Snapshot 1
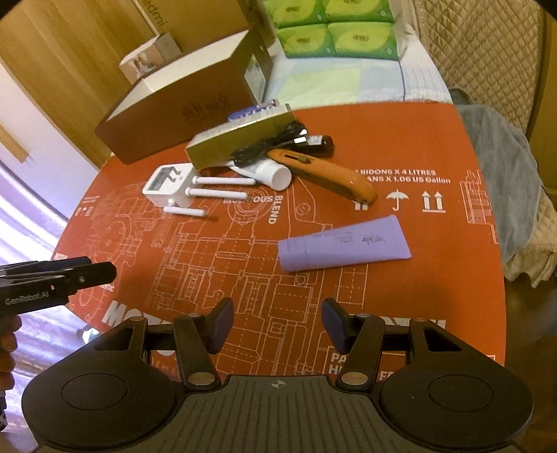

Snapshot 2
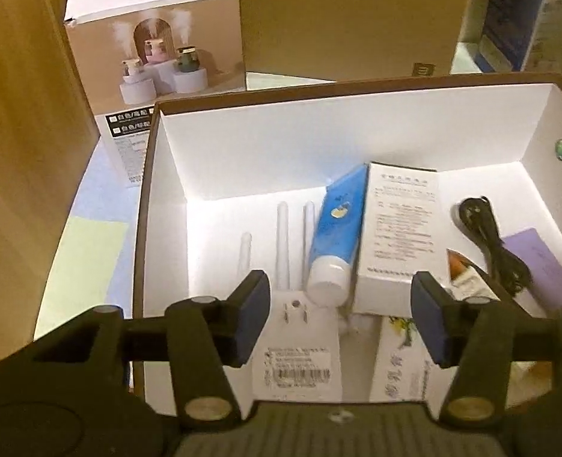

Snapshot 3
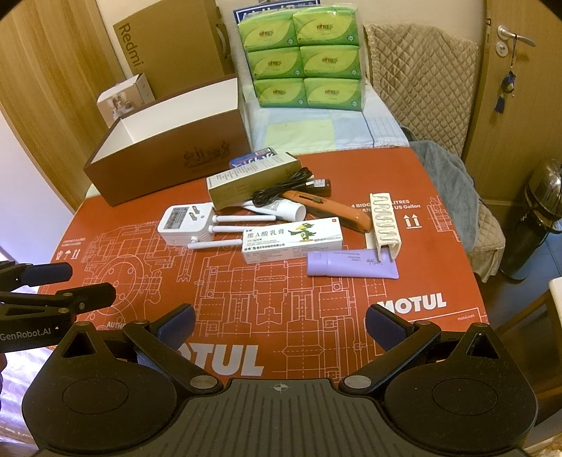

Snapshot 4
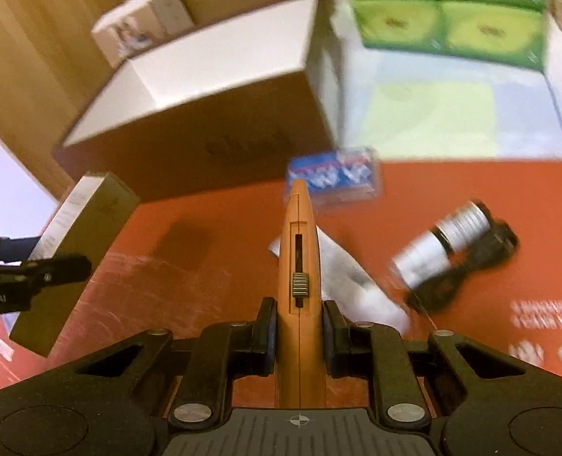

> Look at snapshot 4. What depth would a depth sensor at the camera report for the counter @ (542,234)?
23.1 centimetres
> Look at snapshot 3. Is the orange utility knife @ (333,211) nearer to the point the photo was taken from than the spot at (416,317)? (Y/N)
N
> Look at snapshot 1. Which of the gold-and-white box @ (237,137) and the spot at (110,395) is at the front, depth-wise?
the spot at (110,395)
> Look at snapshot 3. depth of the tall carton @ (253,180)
37.2 centimetres
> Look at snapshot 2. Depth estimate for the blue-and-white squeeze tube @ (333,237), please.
32.0 centimetres
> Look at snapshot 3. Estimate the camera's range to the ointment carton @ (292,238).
32.4 centimetres
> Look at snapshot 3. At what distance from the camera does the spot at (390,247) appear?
28.2 centimetres
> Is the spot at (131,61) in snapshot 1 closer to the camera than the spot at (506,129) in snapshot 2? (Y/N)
N
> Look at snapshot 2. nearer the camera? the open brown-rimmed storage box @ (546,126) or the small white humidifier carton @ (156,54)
the small white humidifier carton
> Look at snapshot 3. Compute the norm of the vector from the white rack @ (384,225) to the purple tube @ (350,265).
6.2 centimetres
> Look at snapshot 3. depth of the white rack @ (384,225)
29.1 centimetres
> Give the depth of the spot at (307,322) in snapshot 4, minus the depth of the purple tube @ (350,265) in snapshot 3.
-17.5 centimetres
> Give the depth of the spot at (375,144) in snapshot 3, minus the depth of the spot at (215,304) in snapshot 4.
14.6 centimetres
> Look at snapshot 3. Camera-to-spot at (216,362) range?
27.0 centimetres
